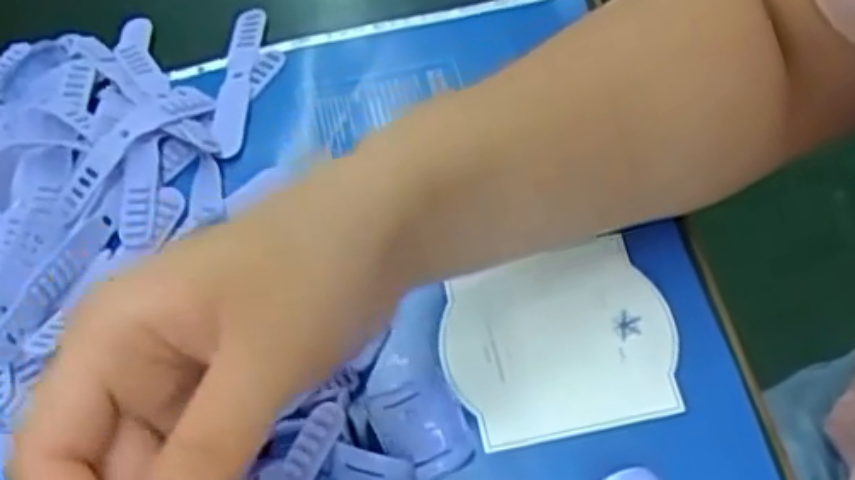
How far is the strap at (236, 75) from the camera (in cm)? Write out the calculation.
Endpoints: (255, 8), (221, 157)
Physical span ~ 6.9 cm
Apparent span = sqrt((255 - 221)**2 + (157 - 8)**2) = 153 px
Focal length ~ 950 px
Distance from the camera = focal length * physical span / apparent span = 950 * 6.9 / 153 = 42.8 cm
